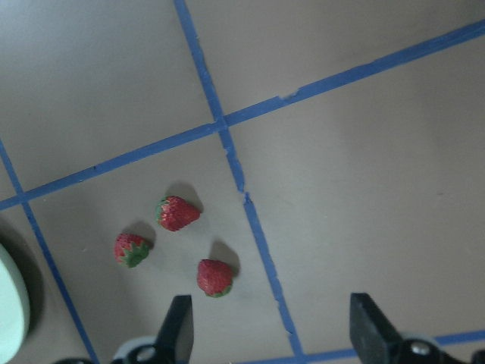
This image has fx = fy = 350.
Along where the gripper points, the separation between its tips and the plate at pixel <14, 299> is 9.0 inches.
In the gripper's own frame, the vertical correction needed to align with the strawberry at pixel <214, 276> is 1.6 inches down.
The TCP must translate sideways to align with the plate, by 10.9 inches left.
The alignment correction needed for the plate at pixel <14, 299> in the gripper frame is 10.9 inches left and 3.9 inches down.
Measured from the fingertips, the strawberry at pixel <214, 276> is 6.1 inches away.
